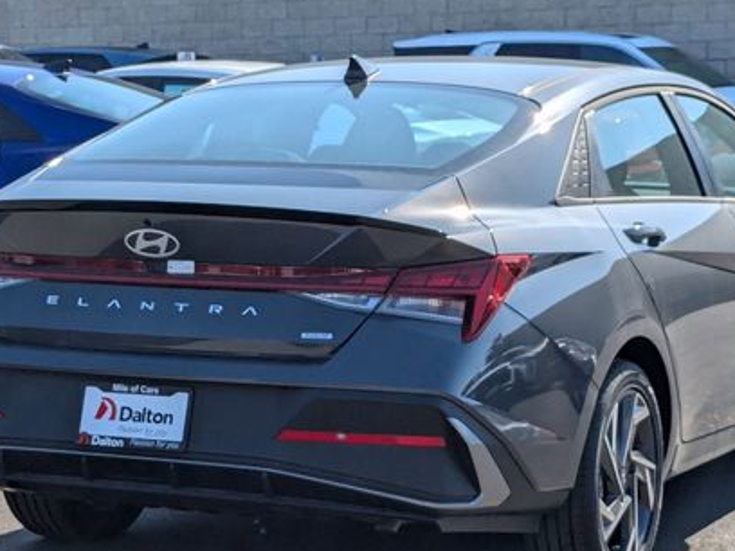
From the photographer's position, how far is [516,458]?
4.34 meters

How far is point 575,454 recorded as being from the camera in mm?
4562

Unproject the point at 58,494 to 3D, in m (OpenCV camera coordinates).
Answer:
(-0.82, 0.58, 4.59)

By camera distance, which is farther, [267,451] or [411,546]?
[411,546]

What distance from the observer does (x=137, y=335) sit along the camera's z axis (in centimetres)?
440

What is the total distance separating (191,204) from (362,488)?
0.84 m

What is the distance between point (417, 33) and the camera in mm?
24618

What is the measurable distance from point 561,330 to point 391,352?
54cm

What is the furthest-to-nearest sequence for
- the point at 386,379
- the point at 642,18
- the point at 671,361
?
the point at 642,18 > the point at 671,361 > the point at 386,379

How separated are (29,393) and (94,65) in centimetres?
1465

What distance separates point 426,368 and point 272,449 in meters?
0.43

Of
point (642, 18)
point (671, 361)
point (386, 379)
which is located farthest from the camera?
point (642, 18)

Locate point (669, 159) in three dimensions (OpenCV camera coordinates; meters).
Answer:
(0.99, -0.38, 5.67)

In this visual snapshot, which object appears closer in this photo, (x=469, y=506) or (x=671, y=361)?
(x=469, y=506)

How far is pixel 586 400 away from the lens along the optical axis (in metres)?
4.60

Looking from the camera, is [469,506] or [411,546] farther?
[411,546]

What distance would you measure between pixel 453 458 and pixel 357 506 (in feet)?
0.87

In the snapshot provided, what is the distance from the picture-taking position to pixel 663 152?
5.66 meters

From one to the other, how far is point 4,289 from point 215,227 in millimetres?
660

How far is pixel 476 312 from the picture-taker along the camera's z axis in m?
4.27

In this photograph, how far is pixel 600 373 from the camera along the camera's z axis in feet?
15.3

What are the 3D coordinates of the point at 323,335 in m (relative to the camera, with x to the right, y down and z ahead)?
(-0.11, 0.15, 4.24)

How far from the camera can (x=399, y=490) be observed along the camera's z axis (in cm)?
422
